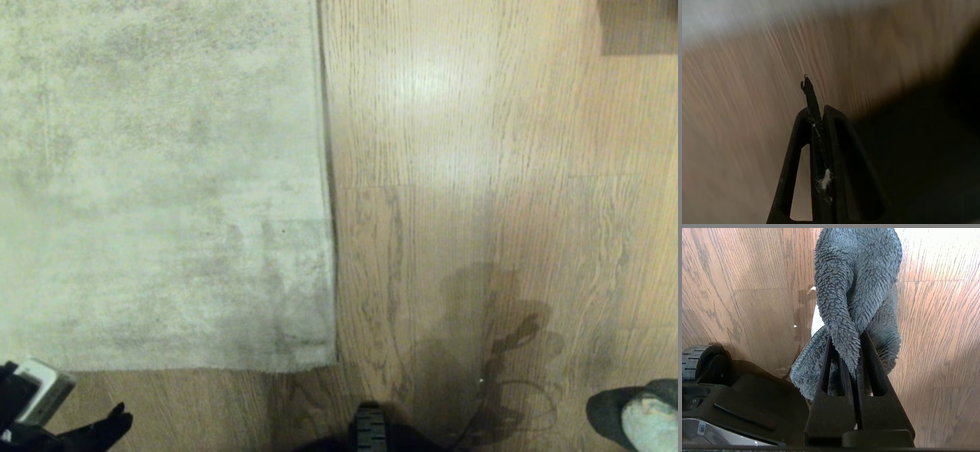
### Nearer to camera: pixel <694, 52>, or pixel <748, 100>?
Pixel <694, 52>

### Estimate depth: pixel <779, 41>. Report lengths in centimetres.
About 41.7 cm

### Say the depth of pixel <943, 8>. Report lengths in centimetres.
About 49.1 cm

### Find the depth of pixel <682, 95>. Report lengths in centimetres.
About 41.9 cm

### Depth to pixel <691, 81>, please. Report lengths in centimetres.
About 40.7 cm

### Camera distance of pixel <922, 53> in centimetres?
About 54.3 cm

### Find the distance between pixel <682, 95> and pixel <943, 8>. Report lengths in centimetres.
About 36.9 cm

